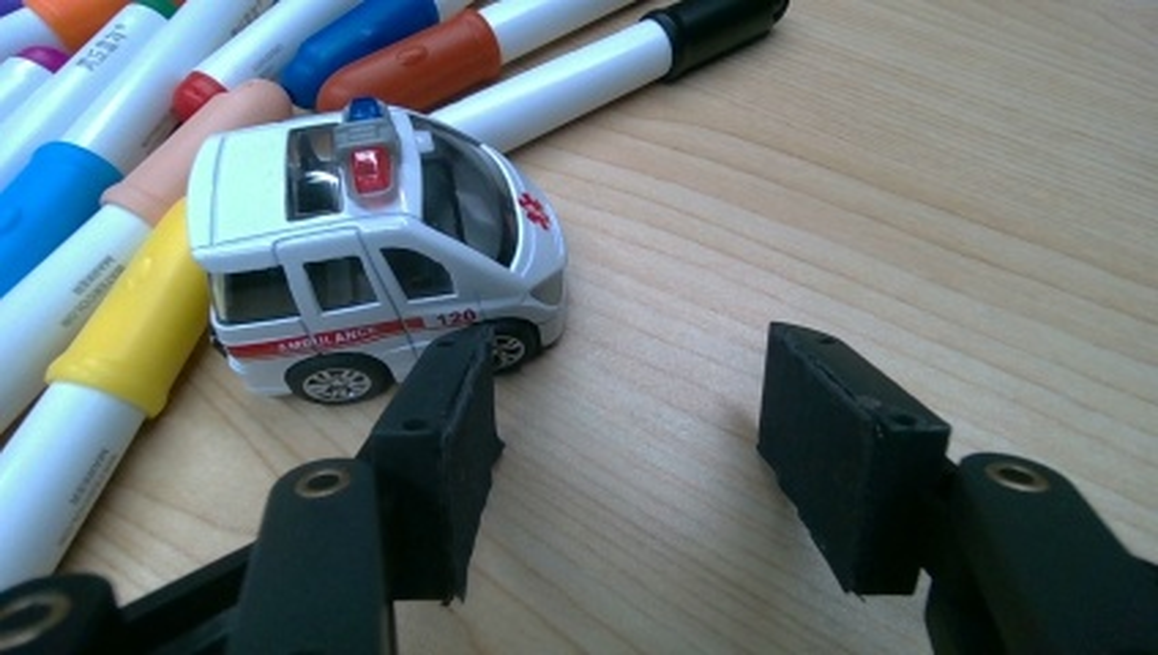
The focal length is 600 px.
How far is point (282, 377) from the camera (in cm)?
10.2
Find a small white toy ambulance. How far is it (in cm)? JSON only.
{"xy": [370, 252], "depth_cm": 8.7}
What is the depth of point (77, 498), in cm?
9.7
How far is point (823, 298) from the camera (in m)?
0.125
